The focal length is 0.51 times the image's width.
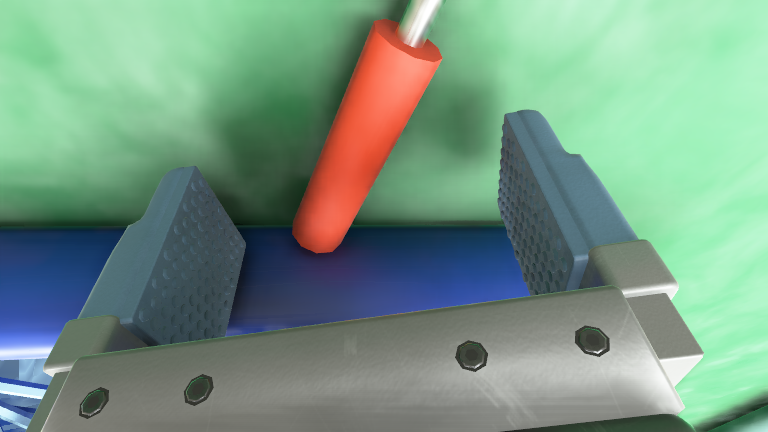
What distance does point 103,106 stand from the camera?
0.396 feet

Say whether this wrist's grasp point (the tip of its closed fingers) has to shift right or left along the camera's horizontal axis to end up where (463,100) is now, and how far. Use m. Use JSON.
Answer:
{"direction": "right", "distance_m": 0.034}

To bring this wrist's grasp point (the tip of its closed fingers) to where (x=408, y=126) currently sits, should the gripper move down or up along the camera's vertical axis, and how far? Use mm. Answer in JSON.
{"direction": "up", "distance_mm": 21}

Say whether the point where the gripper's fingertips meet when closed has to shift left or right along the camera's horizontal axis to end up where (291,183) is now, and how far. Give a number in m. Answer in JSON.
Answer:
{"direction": "left", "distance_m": 0.026}

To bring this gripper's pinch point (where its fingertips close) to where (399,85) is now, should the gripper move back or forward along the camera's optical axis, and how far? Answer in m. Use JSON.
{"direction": "back", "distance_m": 0.027}

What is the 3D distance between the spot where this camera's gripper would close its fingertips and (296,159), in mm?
27

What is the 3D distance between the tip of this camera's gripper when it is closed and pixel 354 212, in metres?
0.01

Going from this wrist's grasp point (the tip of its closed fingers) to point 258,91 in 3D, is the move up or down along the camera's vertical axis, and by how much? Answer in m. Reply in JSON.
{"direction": "up", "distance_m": 0.028}

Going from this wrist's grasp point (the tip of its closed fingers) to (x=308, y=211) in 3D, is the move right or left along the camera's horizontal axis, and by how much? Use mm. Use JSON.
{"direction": "left", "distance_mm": 18}

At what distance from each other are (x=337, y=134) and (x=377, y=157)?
0.01 metres

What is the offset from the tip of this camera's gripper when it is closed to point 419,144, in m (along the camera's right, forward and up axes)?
(0.021, 0.012, 0.016)

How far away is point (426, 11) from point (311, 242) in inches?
3.35

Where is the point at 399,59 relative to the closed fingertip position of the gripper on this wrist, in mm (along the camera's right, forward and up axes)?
(12, -32, 29)

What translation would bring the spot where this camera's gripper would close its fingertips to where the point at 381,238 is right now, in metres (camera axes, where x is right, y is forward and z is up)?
(0.007, 0.031, -0.019)

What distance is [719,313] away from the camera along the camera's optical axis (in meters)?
0.27

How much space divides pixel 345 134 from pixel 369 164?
0.039 feet

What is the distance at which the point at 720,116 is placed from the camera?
0.482 feet

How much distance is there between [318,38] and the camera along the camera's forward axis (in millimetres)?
112

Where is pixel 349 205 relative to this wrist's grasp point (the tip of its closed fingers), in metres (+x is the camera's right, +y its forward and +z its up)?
(-0.003, 0.004, -0.006)

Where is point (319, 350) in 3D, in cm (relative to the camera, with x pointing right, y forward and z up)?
(-1.0, 6.5, -2.2)
